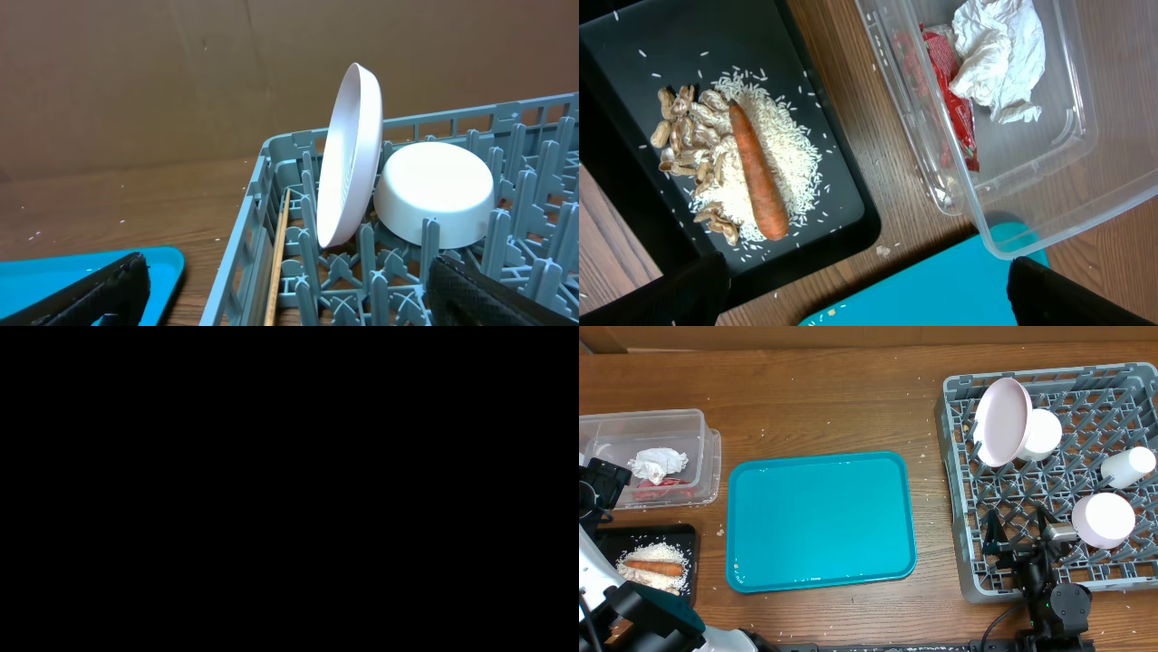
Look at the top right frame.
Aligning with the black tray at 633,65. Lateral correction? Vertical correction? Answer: That's 19 cm left and 4 cm up.
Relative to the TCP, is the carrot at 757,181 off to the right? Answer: no
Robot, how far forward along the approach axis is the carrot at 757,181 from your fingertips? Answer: Roughly 15 cm ahead of the tips.
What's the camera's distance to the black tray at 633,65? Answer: Roughly 24 cm from the viewpoint.
